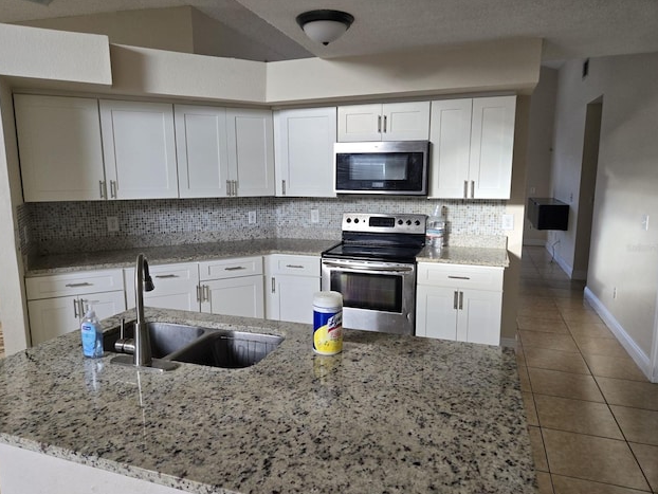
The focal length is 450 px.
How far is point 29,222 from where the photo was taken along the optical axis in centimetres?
335

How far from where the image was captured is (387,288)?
3.29 m

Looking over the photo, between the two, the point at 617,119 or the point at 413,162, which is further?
the point at 617,119

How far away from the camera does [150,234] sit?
3.81 metres

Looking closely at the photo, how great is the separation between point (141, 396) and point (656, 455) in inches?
105

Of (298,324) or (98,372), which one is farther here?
(298,324)

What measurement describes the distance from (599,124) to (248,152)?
189 inches

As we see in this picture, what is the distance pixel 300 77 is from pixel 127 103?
4.19 feet

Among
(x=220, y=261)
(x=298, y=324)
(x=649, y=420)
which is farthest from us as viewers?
(x=220, y=261)

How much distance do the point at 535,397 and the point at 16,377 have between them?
2.95 meters

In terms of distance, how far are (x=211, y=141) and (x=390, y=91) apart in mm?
1450

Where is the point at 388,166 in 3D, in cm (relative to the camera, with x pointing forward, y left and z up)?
(343, -45, 61)

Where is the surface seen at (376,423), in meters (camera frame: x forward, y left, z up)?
(1.09, -0.11, -0.43)

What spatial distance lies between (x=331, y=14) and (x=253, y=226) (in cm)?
224

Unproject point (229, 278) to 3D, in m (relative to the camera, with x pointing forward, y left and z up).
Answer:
(3.53, 0.78, -0.25)

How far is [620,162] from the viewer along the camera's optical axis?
4351 millimetres

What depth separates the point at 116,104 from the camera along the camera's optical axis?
3.24 metres

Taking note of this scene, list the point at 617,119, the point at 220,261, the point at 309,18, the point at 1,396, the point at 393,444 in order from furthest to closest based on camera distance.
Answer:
the point at 617,119
the point at 220,261
the point at 309,18
the point at 1,396
the point at 393,444

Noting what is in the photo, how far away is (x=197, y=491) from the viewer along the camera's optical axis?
0.88 m

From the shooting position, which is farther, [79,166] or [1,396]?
[79,166]

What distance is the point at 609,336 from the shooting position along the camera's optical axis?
4.18 m

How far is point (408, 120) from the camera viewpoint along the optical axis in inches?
132

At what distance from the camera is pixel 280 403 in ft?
3.87
